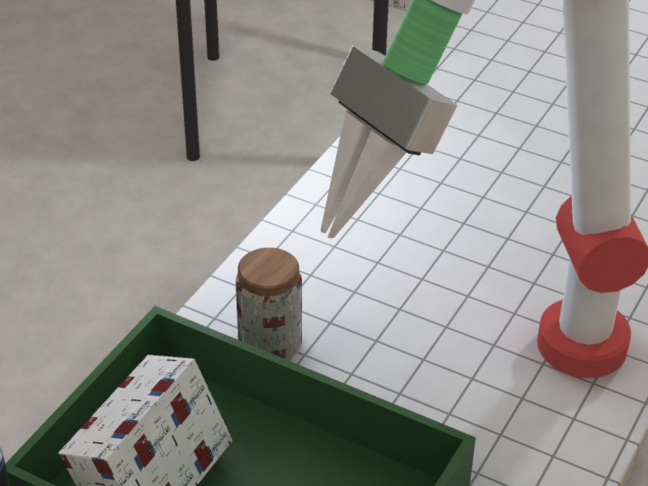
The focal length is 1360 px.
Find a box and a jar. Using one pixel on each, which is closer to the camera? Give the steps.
Box: pixel (151, 430), depth ≈ 129.1 cm
Jar: pixel (270, 301), depth ≈ 144.1 cm
Compare the depths: 129.1 < 144.1
Closer: box
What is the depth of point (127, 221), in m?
2.690
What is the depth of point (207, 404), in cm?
135.8
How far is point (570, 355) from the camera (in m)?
1.480
